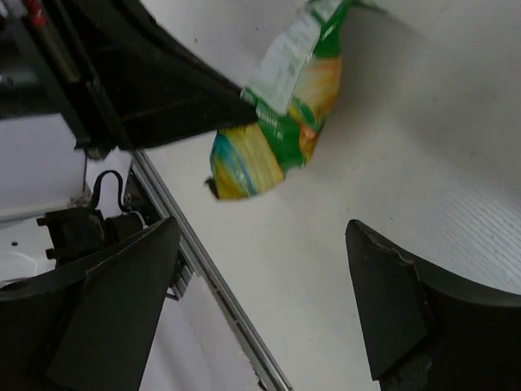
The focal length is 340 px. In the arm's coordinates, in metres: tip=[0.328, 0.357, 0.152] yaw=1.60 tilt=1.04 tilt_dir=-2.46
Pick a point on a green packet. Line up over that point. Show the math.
Green packet: at (295, 84)
Spot straight below the gripper: (398, 196)
Error right in the image ≈ -0.026 m
Error up in the image ≈ 0.069 m
Image right, in the arm's axes = (cos(yaw), sin(yaw)) = (cos(1.60), sin(1.60)) = (-0.029, 1.000)
Image up, in the arm's axes = (-sin(yaw), cos(yaw)) = (-1.000, -0.029)
Move = error right × image right + error up × image up = -0.026 × (-0.029, 1.000) + 0.069 × (-1.000, -0.029) = (-0.068, -0.028) m
Target = tip + move = (0.328, 0.357) + (-0.068, -0.028) = (0.260, 0.329) m
Length of the move = √((-0.068)² + (-0.028)²) = 0.074 m
Lined up already (within 0.02 m)? 0.074 ≥ 0.02, so no
